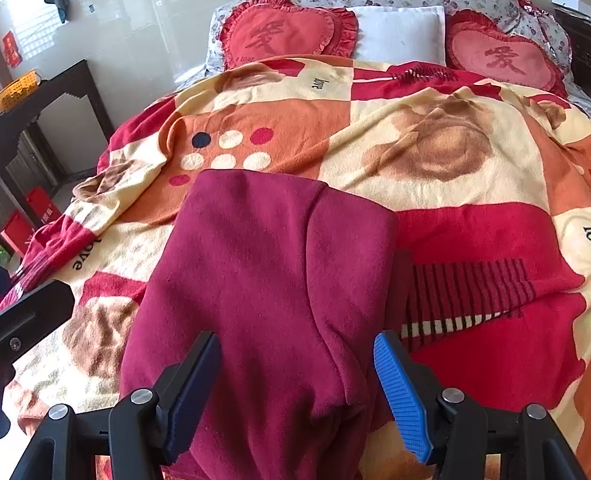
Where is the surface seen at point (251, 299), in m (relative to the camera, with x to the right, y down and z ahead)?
(-0.029, 0.038, 0.192)

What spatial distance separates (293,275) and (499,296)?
174mm

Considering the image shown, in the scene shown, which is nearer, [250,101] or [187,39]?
[250,101]

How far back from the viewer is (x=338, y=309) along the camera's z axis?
6.83 inches

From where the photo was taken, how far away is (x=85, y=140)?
167.0 cm

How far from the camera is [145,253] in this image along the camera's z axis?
32.4cm

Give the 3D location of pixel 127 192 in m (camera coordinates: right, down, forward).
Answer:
(-0.227, -0.067, 0.365)

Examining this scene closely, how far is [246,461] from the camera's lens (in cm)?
11.9

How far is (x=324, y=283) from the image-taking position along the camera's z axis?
189mm

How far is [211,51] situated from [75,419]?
1.181m

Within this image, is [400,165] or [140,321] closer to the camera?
[140,321]

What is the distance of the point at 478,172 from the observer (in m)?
0.291

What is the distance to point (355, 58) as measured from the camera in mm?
710

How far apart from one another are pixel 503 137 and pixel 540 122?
228 millimetres

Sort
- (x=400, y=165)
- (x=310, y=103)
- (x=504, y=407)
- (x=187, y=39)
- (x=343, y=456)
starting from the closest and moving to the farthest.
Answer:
(x=343, y=456) < (x=504, y=407) < (x=400, y=165) < (x=310, y=103) < (x=187, y=39)

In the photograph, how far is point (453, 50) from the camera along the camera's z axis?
70.3 centimetres

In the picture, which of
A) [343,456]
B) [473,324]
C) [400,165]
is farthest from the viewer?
[400,165]

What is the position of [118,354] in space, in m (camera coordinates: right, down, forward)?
(-0.166, 0.105, 0.235)

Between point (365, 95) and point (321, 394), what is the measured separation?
42.9 centimetres

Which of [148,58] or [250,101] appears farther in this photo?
[148,58]

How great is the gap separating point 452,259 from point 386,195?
99mm

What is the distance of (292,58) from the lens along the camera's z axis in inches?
21.47

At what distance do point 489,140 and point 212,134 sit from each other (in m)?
0.380
